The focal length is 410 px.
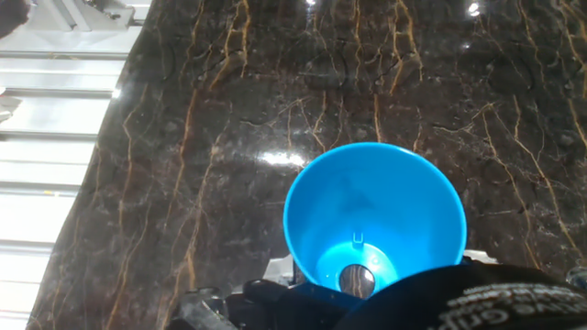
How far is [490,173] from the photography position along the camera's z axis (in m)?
0.29

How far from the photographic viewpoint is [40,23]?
389 millimetres

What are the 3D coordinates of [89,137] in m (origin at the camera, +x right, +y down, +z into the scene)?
(-0.162, -0.023, 0.321)

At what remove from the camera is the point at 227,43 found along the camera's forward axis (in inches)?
14.53

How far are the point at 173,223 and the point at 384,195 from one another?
0.14 m

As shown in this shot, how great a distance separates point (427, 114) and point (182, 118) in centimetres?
19.0

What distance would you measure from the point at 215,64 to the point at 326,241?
0.19 m

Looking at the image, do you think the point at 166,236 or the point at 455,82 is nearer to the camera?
the point at 166,236

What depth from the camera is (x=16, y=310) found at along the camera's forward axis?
254mm

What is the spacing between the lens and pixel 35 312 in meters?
0.25

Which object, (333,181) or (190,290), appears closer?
(333,181)

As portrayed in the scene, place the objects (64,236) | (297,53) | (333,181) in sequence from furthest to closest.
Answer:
(297,53), (64,236), (333,181)

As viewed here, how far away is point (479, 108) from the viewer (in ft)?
1.05

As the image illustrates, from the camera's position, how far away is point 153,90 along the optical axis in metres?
0.34

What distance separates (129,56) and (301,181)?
256 millimetres

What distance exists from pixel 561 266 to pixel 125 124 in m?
0.32

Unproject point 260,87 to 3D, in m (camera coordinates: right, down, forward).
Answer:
(-0.032, -0.066, 0.340)

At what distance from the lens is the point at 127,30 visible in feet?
1.26

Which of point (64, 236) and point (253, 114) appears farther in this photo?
point (253, 114)

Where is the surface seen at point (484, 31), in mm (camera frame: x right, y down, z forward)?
(161, -119, 364)

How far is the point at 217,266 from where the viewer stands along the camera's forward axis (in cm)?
26.2

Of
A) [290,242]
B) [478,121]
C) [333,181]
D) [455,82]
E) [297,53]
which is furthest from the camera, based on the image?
[297,53]

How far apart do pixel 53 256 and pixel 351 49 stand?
10.77 inches
